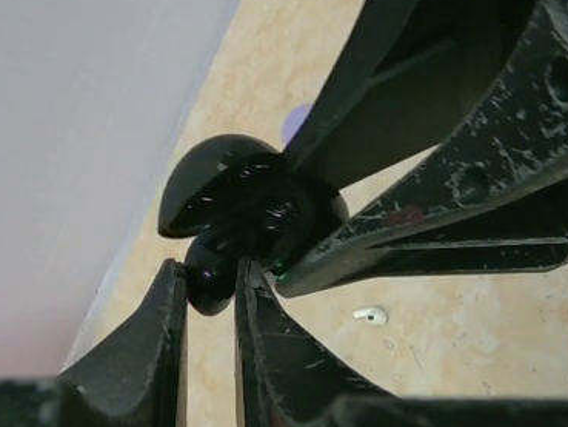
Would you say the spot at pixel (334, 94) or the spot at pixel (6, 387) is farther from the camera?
spot at pixel (334, 94)
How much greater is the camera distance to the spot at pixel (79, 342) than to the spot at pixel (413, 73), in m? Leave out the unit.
0.640
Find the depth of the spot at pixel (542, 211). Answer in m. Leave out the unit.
0.152
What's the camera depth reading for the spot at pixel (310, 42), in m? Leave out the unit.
0.629
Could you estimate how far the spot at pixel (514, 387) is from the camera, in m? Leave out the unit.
0.411
